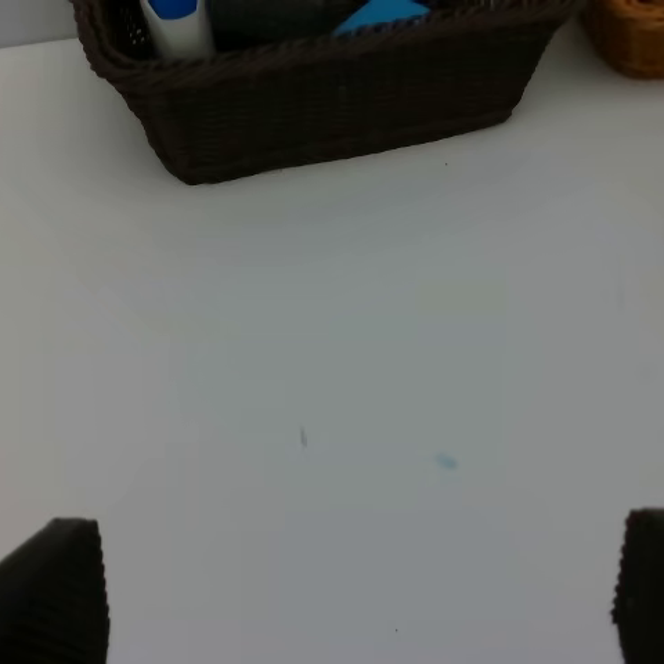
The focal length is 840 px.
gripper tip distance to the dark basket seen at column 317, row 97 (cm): 39.2
